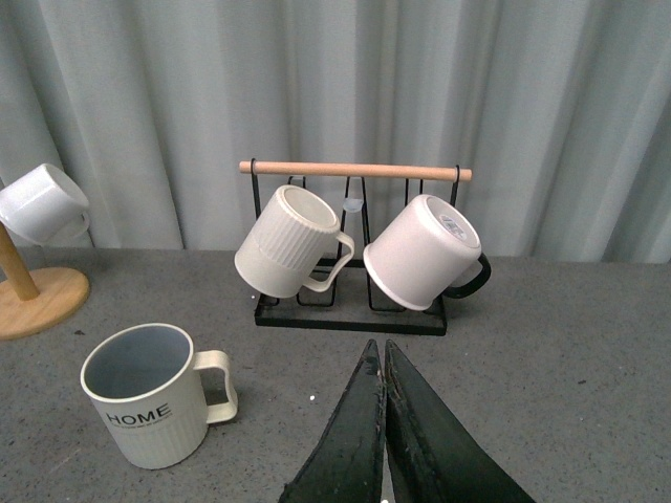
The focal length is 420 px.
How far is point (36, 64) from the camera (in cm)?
52.0
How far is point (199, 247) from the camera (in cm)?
65.2
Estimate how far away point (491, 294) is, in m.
0.552
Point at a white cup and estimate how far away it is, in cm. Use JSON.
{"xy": [38, 203], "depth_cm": 45.5}
